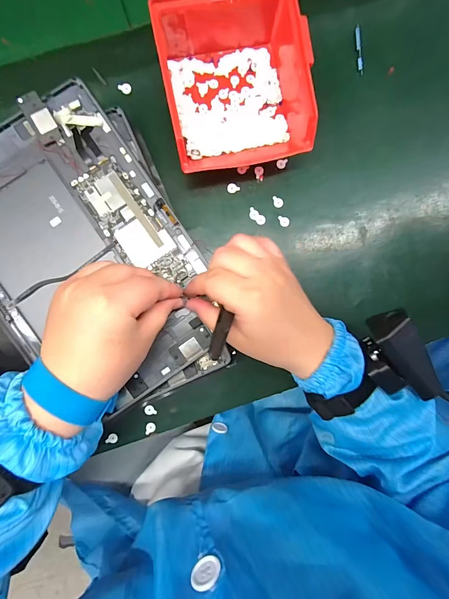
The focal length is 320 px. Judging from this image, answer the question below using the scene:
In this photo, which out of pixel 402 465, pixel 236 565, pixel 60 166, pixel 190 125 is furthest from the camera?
pixel 190 125

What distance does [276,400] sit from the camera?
1.515 feet

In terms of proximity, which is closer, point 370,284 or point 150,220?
point 150,220

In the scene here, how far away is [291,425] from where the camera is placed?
42.5cm

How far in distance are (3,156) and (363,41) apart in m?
0.362

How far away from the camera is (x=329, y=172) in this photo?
334 mm

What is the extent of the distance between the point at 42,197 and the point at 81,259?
63mm

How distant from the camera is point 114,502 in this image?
40.0 cm

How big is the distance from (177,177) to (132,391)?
205 mm

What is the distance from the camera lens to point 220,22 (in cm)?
31.6

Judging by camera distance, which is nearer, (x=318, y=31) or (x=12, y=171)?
(x=12, y=171)

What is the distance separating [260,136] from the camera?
320 millimetres

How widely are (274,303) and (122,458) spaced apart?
401 mm

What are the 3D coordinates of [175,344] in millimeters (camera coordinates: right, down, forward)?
(-42, 40, 283)

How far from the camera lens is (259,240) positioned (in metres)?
0.262

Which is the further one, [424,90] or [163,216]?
[424,90]

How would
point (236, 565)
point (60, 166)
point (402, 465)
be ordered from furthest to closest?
point (60, 166), point (402, 465), point (236, 565)

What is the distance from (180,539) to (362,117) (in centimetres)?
41.5

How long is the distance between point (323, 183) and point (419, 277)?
142 millimetres

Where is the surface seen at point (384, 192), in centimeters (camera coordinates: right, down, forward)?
(16.5, -11.0, 33.4)

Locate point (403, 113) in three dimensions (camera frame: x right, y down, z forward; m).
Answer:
(0.189, -0.196, 0.341)

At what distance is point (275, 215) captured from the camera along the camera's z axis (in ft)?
1.074

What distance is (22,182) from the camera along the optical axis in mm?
277
